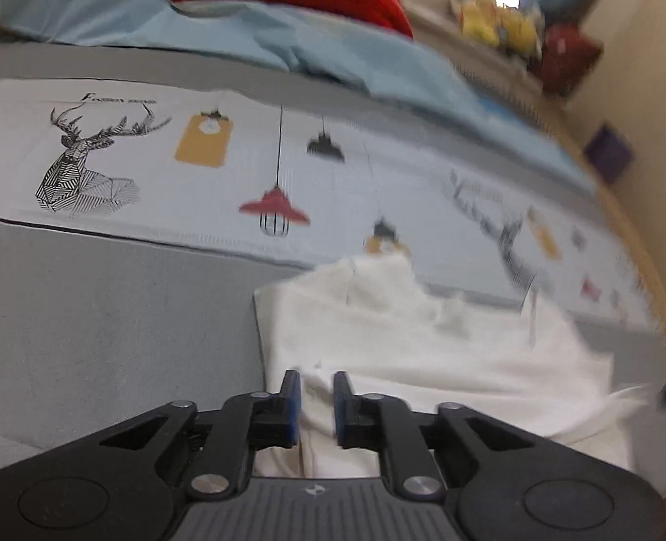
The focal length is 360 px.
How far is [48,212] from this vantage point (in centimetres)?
28.1

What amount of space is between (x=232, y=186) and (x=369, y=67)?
18.90 inches

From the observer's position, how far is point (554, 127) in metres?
1.260

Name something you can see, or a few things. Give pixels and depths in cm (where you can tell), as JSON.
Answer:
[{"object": "grey bed cover", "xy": [84, 317], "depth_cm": 24.7}, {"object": "light blue sheet", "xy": [240, 35], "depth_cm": 60.6}, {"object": "small white garment", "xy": [424, 355]}]

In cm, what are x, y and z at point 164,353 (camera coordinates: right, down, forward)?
(-13.4, 6.5, 25.9)

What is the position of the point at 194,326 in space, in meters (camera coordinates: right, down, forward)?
(-0.116, 0.046, 0.283)

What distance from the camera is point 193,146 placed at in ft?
1.348

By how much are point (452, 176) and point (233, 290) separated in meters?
0.466

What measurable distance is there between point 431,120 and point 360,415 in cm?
76.3

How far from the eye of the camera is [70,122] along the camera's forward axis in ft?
1.177

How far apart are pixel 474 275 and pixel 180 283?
0.368 meters

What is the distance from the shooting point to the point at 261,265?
34.6 cm

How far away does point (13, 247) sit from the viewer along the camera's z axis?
0.246 meters

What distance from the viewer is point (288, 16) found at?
0.606 metres

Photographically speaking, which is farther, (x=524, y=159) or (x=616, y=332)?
(x=524, y=159)

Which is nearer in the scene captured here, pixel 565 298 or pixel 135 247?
pixel 135 247

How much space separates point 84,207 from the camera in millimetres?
302

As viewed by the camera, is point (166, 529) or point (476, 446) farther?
point (476, 446)
